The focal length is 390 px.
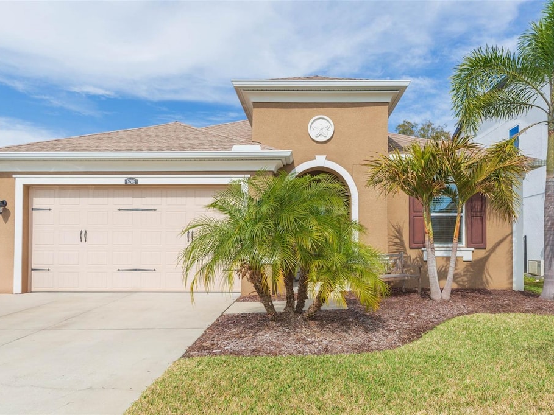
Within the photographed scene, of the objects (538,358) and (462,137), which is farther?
(462,137)

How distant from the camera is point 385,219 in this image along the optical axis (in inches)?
397

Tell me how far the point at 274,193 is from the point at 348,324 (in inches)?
99.2

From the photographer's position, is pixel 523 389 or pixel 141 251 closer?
pixel 523 389

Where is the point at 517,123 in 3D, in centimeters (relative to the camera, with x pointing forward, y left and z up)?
(1758, -1068, 373)

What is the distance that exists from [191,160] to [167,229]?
1.84 metres

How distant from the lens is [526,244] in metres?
16.8

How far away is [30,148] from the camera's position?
9.67 meters

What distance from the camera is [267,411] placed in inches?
134

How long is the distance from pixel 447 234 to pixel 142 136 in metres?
8.74

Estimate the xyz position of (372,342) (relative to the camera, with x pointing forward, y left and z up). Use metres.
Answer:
(5.50, -1.34, -1.89)

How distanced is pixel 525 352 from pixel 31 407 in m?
5.64

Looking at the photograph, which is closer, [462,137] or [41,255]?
[462,137]

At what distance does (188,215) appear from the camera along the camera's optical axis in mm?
9689

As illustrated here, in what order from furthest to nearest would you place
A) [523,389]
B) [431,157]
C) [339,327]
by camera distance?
[431,157] → [339,327] → [523,389]

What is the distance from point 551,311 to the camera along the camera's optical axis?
781 cm

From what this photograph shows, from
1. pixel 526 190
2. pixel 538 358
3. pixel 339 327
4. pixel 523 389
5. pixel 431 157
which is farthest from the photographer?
pixel 526 190

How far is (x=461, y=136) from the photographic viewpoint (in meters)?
8.45

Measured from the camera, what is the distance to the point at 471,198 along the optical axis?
10323 millimetres

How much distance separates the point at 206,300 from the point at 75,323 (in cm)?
287

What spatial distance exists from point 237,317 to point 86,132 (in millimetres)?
7498

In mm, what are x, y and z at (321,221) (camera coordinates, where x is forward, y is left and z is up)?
(5456, -618, -200)

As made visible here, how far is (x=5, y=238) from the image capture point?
370 inches
